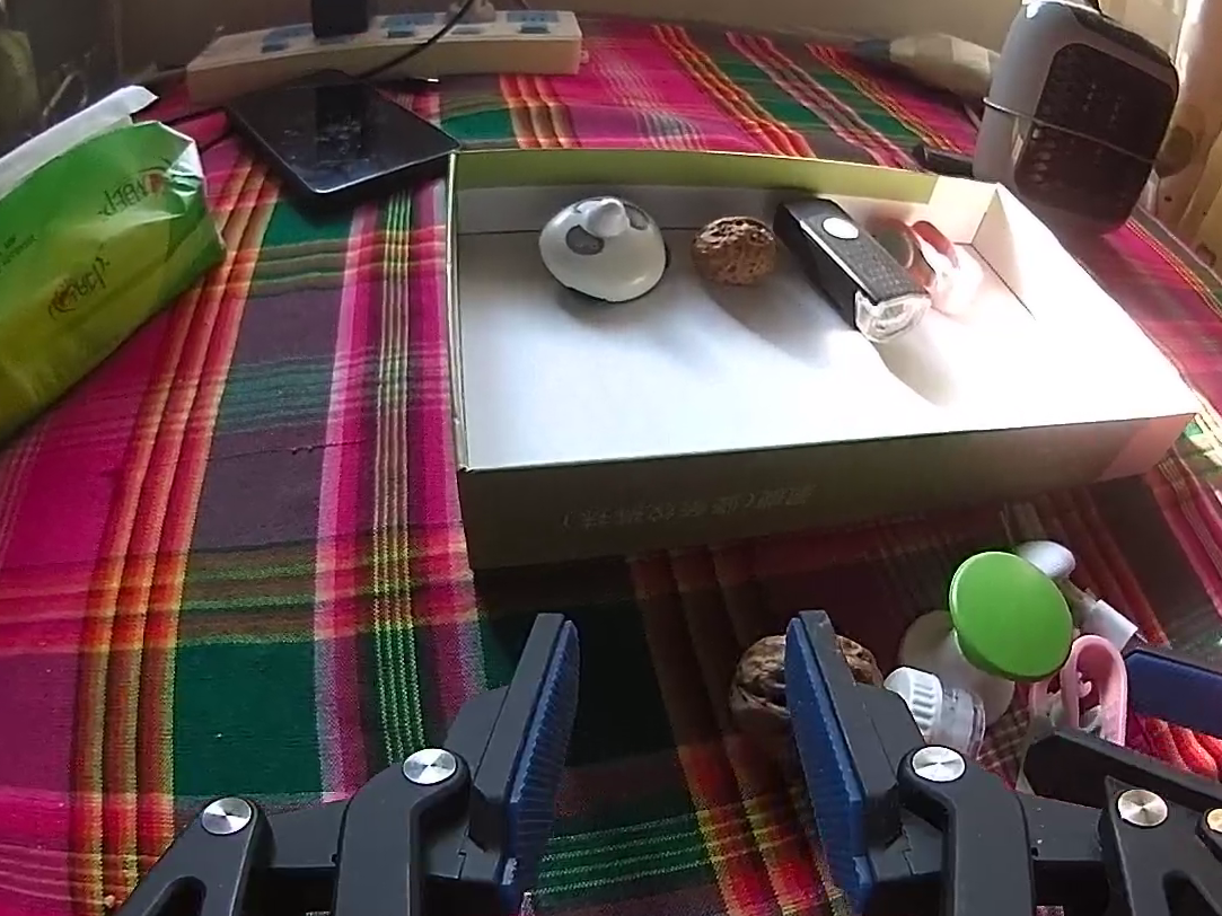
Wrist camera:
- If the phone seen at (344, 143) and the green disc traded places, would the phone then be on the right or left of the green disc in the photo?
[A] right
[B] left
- [A] right
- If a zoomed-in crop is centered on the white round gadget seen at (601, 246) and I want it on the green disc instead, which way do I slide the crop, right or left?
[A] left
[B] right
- [B] right
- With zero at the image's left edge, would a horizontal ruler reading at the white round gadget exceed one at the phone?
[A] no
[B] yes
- [B] yes
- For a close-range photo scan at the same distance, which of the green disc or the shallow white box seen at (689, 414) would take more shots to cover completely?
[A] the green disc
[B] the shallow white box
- [B] the shallow white box
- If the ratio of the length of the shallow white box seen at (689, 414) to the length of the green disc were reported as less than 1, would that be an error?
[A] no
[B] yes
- [B] yes
